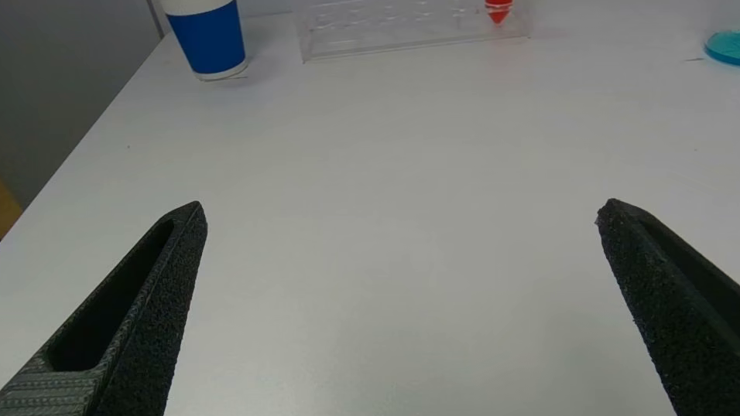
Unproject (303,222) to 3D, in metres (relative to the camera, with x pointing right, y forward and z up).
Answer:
(-0.044, 0.334, -0.010)

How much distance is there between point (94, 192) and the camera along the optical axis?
0.395m

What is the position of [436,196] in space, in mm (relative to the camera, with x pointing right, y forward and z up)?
(45, 338, 8)

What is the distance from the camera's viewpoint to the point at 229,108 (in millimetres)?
480

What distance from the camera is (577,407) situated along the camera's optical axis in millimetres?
213

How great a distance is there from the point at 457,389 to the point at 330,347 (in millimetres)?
67

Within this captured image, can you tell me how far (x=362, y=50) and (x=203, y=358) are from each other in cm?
39.0

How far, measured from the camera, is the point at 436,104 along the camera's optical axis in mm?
436

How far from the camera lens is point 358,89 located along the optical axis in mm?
479

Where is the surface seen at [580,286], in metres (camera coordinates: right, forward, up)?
(0.113, 0.265, -0.042)

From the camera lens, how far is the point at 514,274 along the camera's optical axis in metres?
0.276

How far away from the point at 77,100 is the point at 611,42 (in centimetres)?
81.1

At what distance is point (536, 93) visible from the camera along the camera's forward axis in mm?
432

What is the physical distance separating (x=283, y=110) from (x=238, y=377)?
279 mm

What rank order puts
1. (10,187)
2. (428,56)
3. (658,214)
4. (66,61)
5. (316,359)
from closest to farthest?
(316,359)
(658,214)
(428,56)
(66,61)
(10,187)

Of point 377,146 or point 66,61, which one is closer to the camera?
point 377,146

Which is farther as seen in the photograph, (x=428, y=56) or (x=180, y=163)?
(x=428, y=56)

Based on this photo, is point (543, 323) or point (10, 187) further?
point (10, 187)

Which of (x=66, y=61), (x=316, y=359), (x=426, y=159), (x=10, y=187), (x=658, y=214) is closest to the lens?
(x=316, y=359)

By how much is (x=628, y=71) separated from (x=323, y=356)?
371 millimetres

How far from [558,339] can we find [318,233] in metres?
0.157

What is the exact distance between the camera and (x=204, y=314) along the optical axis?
0.921 ft

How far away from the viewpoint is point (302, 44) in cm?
55.4
